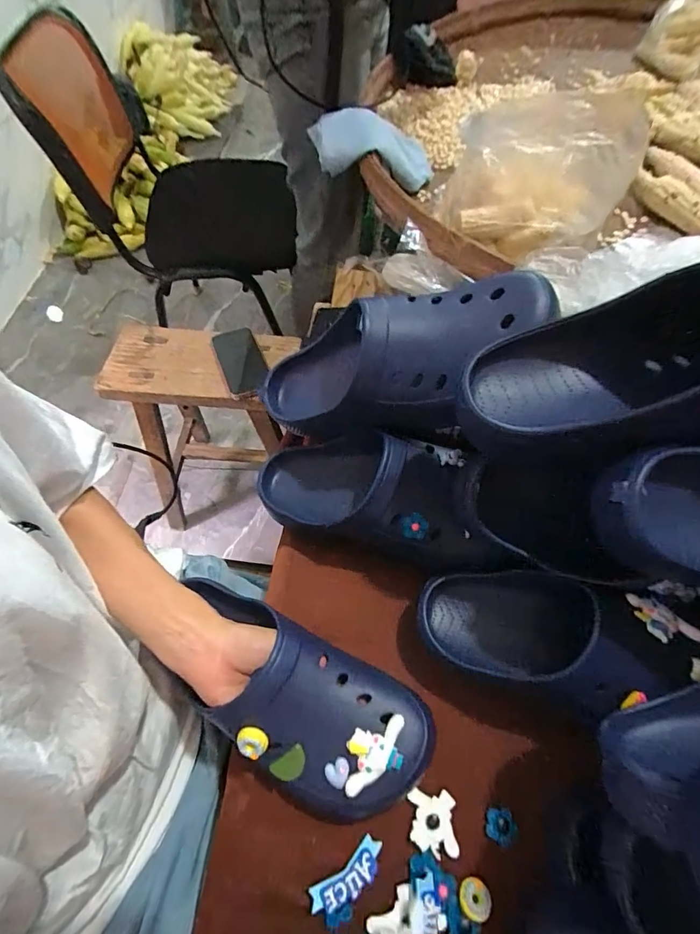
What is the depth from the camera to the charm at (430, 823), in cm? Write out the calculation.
Opposite edges: (440, 790), (440, 859)
Actual size across the view ≈ 5.6 cm
Apparent size = 859 - 790 = 69 px
Focal length ≈ 430 px
Distance = focal length · actual size / apparent size = 430 · 5.6 / 69 = 34.9 cm
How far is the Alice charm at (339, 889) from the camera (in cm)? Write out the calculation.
Opposite edges: (310, 912), (382, 845)
Actual size across the view ≈ 7.6 cm
Apparent size = √((382 - 310)² + (912 - 845)²) = 98 px
Distance = focal length · actual size / apparent size = 430 · 7.6 / 98 = 33.3 cm
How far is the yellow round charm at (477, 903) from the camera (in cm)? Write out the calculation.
Opposite edges: (475, 876), (475, 923)
Actual size across the view ≈ 3.6 cm
Apparent size = 923 - 876 = 47 px
Distance = focal length · actual size / apparent size = 430 · 3.6 / 47 = 32.9 cm
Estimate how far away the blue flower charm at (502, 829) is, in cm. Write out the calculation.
Opposite edges: (501, 806), (501, 847)
Actual size across the view ≈ 3.4 cm
Apparent size = 847 - 806 = 41 px
Distance = focal length · actual size / apparent size = 430 · 3.4 / 41 = 35.7 cm
